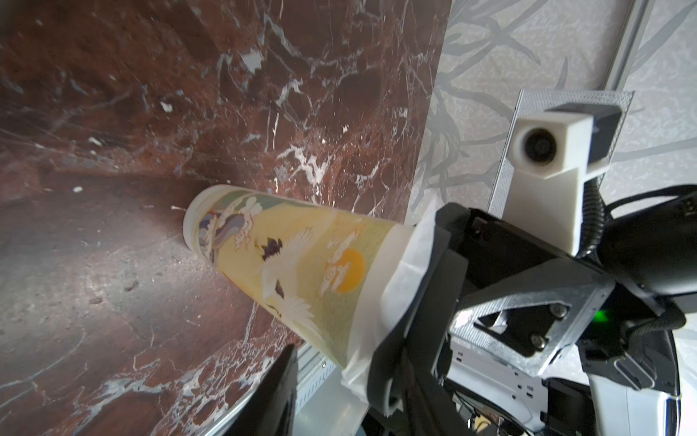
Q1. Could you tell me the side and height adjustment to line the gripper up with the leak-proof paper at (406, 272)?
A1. I'd say 2.4 centimetres to the right and 2.7 centimetres up.

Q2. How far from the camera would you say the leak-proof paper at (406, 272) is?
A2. I'd say 9.6 centimetres.

